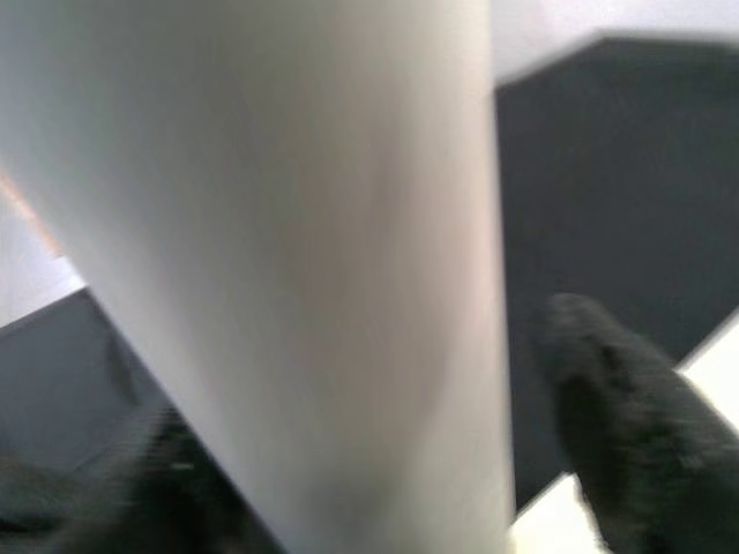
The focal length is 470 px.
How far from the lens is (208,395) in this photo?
62 mm

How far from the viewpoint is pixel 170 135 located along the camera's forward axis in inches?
1.78

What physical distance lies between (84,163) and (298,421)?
1.58 inches

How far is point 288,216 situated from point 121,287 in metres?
0.03

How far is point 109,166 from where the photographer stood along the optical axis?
4.8 centimetres

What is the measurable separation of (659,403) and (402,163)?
0.154ft

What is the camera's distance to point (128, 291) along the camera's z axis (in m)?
0.06

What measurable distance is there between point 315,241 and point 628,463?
52 mm

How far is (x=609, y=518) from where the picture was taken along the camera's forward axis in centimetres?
6.9

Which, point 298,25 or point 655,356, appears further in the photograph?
point 655,356

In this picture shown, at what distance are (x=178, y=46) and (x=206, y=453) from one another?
54mm

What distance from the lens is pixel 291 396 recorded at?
0.06 m

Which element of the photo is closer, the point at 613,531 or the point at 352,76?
the point at 352,76

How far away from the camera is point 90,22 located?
0.04m

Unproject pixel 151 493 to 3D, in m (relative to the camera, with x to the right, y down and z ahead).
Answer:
(-0.029, 0.029, 0.062)

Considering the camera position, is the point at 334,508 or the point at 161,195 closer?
the point at 161,195

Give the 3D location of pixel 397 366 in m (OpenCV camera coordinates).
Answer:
(0.003, 0.012, 0.062)

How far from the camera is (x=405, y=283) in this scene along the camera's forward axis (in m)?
0.06

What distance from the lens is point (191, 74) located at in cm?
4.3

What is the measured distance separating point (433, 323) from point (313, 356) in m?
0.02

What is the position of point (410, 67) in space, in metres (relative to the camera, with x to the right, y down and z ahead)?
(0.004, -0.021, 0.048)
